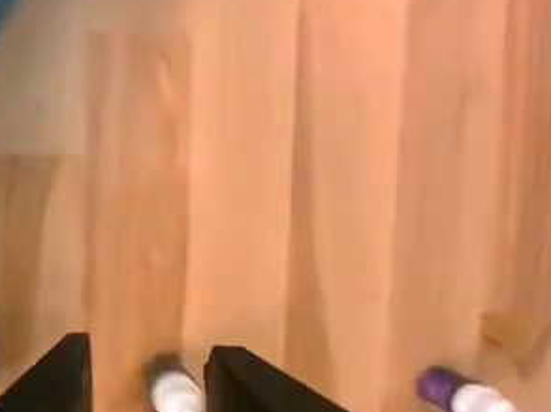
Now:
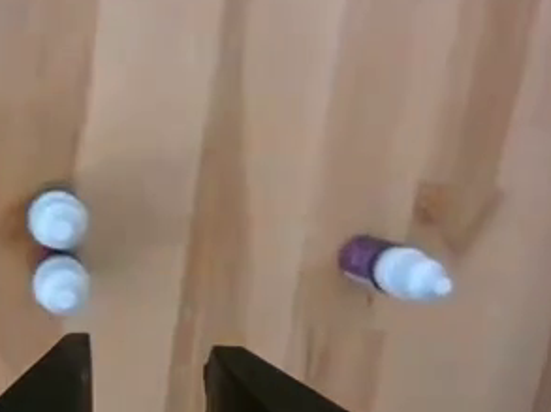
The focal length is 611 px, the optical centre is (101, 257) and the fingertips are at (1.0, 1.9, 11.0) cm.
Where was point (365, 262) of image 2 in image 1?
[442, 396]
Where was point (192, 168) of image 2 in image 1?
[280, 325]
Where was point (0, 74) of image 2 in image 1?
[113, 269]
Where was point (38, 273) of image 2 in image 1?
out of view
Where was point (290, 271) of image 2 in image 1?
[374, 402]
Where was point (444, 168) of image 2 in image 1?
[503, 297]
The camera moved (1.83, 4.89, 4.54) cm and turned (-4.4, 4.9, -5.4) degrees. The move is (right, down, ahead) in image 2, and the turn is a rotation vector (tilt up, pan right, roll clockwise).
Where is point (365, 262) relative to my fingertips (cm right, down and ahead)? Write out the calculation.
Match in image 1: (442, 396)
Lens distortion: small
Without the rotation = (442, 396) rotated by (4.4, -4.9, 5.4) degrees = (360, 370)
Shift in y = 370 − 262 = 108 px
Pixels from centre = 370 − 257 = 113 px
Depth = (focal length × move down − pixels from centre × move ahead) / shift = (611 × 4.89 − 113 × 4.54) / 108 = (2987.79 − 513.02) / 108 = 2474.77 / 108 = 22.9 cm
Right of the camera = (x − centre x) × depth / focal length = (365 − 101) × 22.9 / 611 = 9.9 cm
Down from the camera = (y − centre y) × depth / focal length = (262 − 257) × 22.9 / 611 = 0.2 cm
Offset = (right, down, depth) − fingertips = (9.9, 0.2, 22.9) − (1.0, 1.9, 11.0) = (8.9, -1.7, 11.9) cm
Is that point where the fingertips would close? no
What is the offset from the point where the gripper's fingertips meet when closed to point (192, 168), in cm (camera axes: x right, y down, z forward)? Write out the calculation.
Match in image 1: (280, 325)
Lens distortion: small
Without the rotation = (280, 325) rotated by (4.4, -4.9, 5.4) degrees = (219, 291)
Shift in y = 291 − 168 = 123 px
Pixels from centre = 291 − 257 = 34 px
Depth = (focal length × move down − pixels from centre × move ahead) / shift = (611 × 4.89 − 34 × 4.54) / 123 = (2987.79 − 154.36) / 123 = 2833.43 / 123 = 23.0 cm
Right of the camera = (x − centre x) × depth / focal length = (192 − 101) × 23.0 / 611 = 3.4 cm
Down from the camera = (y − centre y) × depth / focal length = (168 − 257) × 23.0 / 611 = -3.4 cm
Offset = (right, down, depth) − fingertips = (3.4, -3.4, 23.0) − (1.0, 1.9, 11.0) = (2.4, -5.3, 12.0) cm
Is that point where the fingertips would close? no
